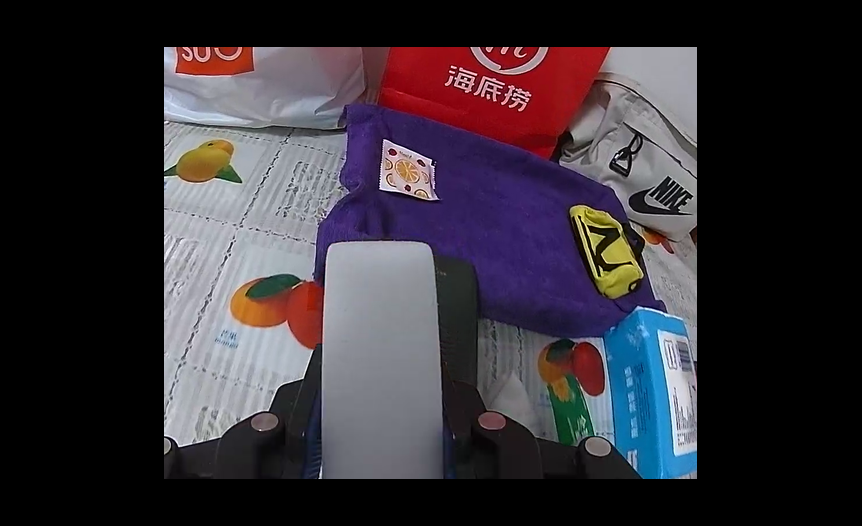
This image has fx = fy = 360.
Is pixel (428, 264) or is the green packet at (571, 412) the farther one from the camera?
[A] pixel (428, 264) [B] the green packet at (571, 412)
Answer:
[B] the green packet at (571, 412)
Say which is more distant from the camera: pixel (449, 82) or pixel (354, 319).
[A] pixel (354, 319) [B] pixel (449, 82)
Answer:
[B] pixel (449, 82)
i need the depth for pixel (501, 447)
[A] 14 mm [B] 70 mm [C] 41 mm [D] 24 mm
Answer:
[B] 70 mm
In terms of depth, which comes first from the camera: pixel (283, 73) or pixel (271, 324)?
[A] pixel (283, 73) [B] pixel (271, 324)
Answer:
[B] pixel (271, 324)
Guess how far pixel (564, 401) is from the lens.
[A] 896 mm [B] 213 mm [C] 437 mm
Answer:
[B] 213 mm
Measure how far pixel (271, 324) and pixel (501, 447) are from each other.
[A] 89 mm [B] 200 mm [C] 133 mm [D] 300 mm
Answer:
[B] 200 mm
